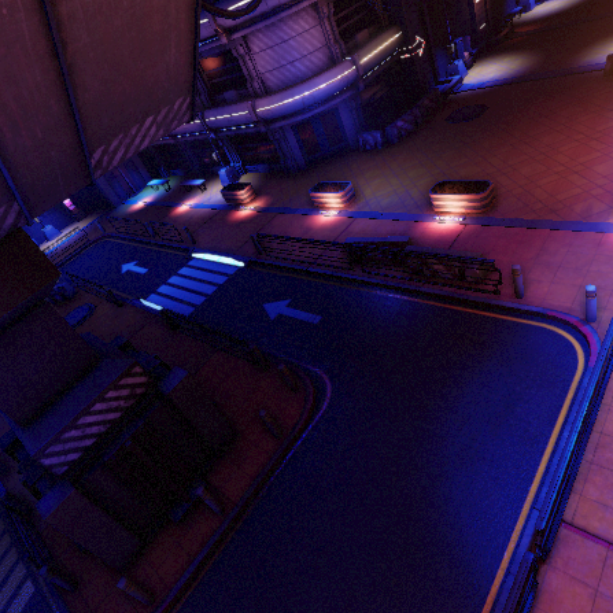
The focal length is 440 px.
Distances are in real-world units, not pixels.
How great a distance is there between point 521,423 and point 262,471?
6200 mm

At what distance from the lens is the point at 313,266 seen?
17.4 meters

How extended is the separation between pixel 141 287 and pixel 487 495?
18426 millimetres

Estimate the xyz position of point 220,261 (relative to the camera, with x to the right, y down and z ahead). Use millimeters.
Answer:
(-4173, -2244, 21022)

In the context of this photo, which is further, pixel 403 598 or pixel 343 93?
pixel 343 93

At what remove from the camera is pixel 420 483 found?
9.78 meters

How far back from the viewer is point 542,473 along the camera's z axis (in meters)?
9.01

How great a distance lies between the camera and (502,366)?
1112 cm

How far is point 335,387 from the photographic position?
498 inches

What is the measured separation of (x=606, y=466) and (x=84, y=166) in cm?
1148

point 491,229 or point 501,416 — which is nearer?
point 501,416

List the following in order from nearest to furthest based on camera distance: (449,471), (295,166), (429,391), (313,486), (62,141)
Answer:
1. (62,141)
2. (449,471)
3. (313,486)
4. (429,391)
5. (295,166)

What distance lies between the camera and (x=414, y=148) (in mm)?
22101

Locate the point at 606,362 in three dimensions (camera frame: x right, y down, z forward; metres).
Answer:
(6.32, 1.15, 9.39)

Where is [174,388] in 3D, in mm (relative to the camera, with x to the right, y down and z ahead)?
(-3157, 1933, 10628)

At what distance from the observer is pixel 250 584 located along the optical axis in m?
9.55

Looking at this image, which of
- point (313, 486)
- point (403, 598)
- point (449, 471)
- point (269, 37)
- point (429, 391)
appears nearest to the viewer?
point (403, 598)

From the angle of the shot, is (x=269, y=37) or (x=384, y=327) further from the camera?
(x=269, y=37)

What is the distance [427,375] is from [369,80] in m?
18.7

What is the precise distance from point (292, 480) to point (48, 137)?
8.94 meters

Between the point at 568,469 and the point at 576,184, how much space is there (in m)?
11.0

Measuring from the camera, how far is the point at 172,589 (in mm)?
9918

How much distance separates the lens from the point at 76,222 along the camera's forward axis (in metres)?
35.5
